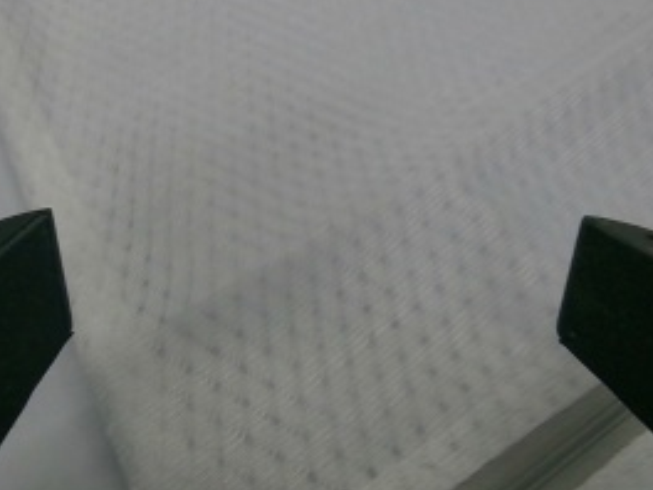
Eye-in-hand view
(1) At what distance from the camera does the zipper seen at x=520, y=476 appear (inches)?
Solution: 4.9
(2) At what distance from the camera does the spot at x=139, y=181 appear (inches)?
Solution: 6.0
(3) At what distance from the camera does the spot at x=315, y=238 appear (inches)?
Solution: 5.8
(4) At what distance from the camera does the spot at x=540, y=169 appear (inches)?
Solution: 6.3
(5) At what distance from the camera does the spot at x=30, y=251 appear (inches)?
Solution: 3.2
